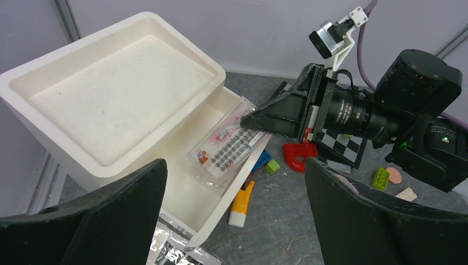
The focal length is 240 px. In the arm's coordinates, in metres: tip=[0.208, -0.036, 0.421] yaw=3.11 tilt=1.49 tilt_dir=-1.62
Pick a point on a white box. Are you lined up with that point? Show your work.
White box: pixel (33, 105)
Where the gripper would land, going straight down: (203, 233)
Error right in the image ≈ -0.245 m
Error up in the image ≈ 0.147 m
Image right, in the arm's axes = (cos(yaw), sin(yaw)) = (cos(3.11), sin(3.11)) = (-1.000, 0.032)
Image up, in the arm's axes = (-sin(yaw), cos(yaw)) = (-0.032, -1.000)
Move = error right · image right + error up · image up = -0.245 · (-1.000, 0.032) + 0.147 · (-0.032, -1.000) = (0.240, -0.155) m
Target = tip + move = (0.208, -0.036) + (0.240, -0.155) = (0.448, -0.191) m
Distance to move = √(0.240² + (-0.155)²) = 0.286 m
Lined up (within 0.02 m)? 0.286 ≥ 0.02, so no
